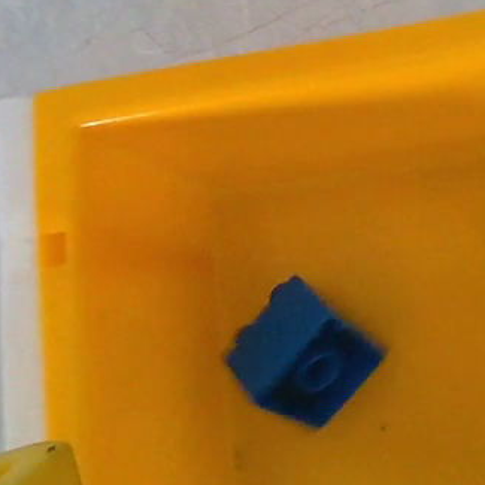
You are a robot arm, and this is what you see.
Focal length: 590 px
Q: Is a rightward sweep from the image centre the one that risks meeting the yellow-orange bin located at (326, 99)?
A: Yes
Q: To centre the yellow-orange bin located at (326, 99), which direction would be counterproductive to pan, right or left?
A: Left
